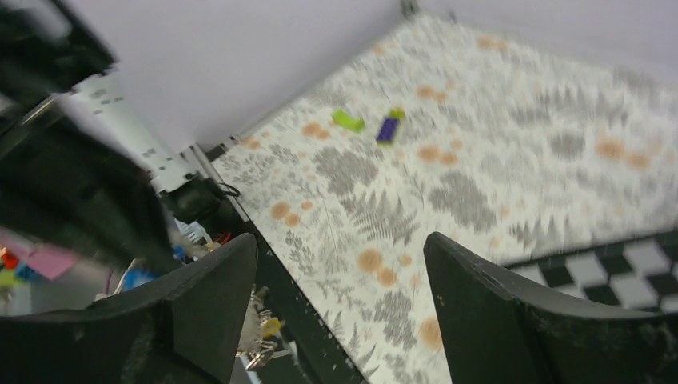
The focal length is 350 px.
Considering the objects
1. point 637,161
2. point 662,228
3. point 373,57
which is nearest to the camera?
point 662,228

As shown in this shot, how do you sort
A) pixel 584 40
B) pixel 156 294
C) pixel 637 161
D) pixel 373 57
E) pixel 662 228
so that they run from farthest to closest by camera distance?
pixel 373 57, pixel 584 40, pixel 637 161, pixel 662 228, pixel 156 294

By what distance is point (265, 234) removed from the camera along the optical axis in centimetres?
65.2

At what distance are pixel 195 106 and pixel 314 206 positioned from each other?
427 millimetres

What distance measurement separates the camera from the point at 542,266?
0.462 m

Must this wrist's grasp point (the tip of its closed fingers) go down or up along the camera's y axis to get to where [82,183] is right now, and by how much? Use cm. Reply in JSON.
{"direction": "up", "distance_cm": 2.5}

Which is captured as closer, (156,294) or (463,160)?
(156,294)

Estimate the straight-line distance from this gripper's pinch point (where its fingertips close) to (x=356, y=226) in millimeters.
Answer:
458

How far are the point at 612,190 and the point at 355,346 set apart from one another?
1.471 feet

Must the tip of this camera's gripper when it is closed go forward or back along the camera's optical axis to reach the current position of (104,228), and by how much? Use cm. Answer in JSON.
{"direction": "forward", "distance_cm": 5.1}

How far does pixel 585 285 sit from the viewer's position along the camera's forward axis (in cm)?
43.3

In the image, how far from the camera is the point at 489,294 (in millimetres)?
84

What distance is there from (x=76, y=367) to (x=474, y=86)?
2.584 ft

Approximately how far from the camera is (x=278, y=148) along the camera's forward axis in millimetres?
785

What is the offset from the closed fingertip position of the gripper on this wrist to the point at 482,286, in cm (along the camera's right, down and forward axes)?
(3.7, 0.5, -6.1)

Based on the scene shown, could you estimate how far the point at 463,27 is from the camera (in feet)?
2.826

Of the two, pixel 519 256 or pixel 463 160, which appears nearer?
pixel 519 256

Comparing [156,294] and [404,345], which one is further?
[404,345]

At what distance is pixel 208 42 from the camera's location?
77.3 centimetres

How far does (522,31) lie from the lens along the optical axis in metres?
0.790

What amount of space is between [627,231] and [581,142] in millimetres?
173

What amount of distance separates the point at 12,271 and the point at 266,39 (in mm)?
782

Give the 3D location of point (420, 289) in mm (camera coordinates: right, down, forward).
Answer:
(116, 138, 511)

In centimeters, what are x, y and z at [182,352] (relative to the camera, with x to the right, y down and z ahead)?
(-3.8, 3.7, 8.2)

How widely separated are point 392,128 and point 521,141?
0.236m

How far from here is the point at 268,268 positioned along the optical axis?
60.6 cm

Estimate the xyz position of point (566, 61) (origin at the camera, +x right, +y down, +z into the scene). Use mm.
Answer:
(457, -275, 698)
